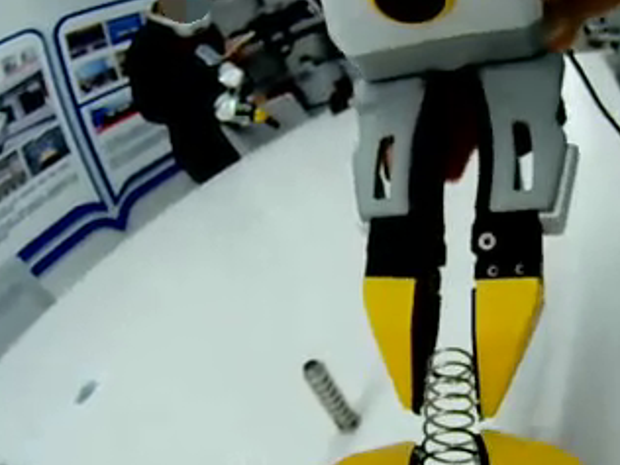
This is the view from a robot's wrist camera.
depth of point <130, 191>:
2.3 metres.
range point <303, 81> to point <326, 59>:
0.2 metres.
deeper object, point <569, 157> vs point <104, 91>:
Point <104, 91>.
